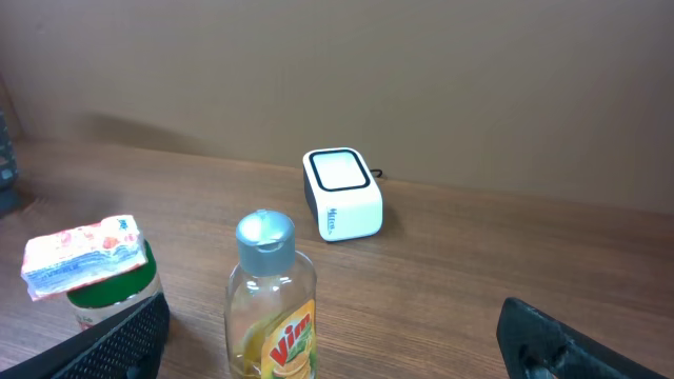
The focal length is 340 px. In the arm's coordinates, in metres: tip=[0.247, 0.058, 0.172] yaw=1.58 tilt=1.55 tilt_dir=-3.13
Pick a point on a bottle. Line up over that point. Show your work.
Bottle: at (270, 306)
Going straight down, the gripper lands: below the picture
Offset right in the picture ≈ -0.033 m
Offset up in the picture ≈ 0.068 m
Picture right, in the arm's axes = (cos(yaw), sin(yaw)) = (cos(1.58), sin(1.58)) = (-0.009, 1.000)
Picture up, in the arm's axes = (-sin(yaw), cos(yaw)) = (-1.000, -0.009)
Move = offset right × picture right + offset up × picture up = -0.033 × (-0.009, 1.000) + 0.068 × (-1.000, -0.009) = (-0.068, -0.034) m
New position = tip + move = (0.247, 0.058) + (-0.068, -0.034) = (0.179, 0.024) m
Distance to move = √((-0.068)² + (-0.034)²) = 0.076 m
Already lined up (within 0.02 m)? 0.076 ≥ 0.02, so no
